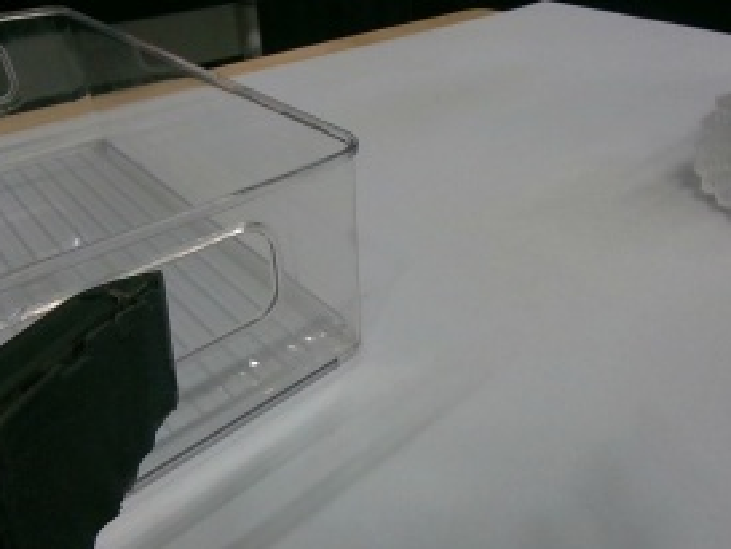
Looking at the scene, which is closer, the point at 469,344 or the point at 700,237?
the point at 469,344

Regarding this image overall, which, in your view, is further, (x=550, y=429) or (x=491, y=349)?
(x=491, y=349)

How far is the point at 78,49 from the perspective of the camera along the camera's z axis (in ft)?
1.087

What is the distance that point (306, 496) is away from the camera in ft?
0.534

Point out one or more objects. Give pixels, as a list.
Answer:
- clear bin (306,210)

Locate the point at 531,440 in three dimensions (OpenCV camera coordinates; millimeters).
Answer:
(51, 51, 175)

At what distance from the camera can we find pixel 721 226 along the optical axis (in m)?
0.268

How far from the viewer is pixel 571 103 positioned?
40.4 centimetres

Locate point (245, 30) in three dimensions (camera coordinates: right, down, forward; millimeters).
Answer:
(-367, -749, 1813)

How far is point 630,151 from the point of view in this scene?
0.337 m

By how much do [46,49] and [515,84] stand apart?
309 mm

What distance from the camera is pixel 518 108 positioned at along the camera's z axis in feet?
1.301

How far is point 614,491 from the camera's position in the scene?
16.0cm

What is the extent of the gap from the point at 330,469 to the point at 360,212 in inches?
5.80

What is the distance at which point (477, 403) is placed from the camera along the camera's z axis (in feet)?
0.613

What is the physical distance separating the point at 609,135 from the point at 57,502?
0.365 metres

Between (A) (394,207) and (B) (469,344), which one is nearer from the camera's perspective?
(B) (469,344)

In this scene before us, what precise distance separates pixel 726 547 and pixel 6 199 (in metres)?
0.343
